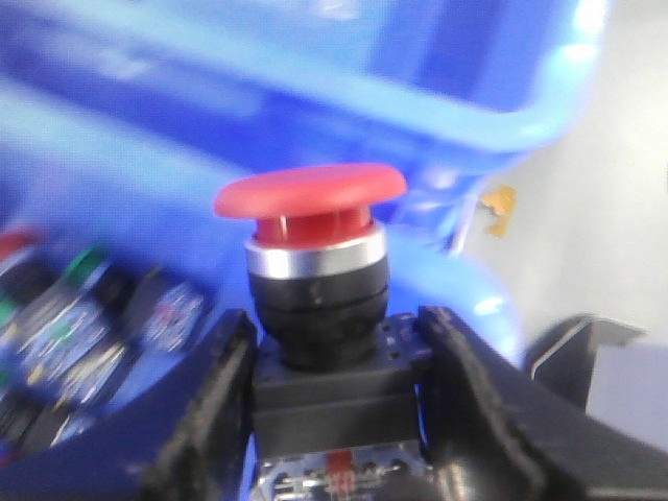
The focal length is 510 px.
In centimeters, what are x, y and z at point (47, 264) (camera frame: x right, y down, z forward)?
(-15.1, 2.0, 27.1)

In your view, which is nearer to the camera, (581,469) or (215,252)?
(581,469)

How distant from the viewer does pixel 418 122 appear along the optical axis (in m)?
0.180

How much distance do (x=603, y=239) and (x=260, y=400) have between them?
120.7 cm

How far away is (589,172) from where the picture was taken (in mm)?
1201

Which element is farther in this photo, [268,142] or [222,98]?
[268,142]

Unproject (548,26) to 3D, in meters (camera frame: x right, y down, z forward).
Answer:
(0.083, -0.078, 0.199)

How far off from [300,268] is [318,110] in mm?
110

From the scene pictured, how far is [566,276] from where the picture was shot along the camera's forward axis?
111.4cm

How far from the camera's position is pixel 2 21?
221 mm

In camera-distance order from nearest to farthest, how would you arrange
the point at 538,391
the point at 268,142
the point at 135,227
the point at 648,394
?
the point at 538,391
the point at 268,142
the point at 135,227
the point at 648,394

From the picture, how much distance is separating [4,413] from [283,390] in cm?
24.3

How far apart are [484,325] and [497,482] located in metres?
0.090

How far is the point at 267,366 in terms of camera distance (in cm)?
10.2

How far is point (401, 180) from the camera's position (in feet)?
0.322

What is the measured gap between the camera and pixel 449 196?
0.248 meters

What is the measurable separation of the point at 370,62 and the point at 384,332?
0.999 feet

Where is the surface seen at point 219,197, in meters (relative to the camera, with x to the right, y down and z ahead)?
(-0.022, -0.006, 0.096)

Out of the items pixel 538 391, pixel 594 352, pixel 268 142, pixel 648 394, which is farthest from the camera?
pixel 594 352

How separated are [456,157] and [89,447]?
0.165m

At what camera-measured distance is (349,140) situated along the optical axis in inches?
8.36

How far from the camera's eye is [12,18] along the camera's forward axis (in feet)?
0.713

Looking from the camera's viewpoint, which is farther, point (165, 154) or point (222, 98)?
point (222, 98)
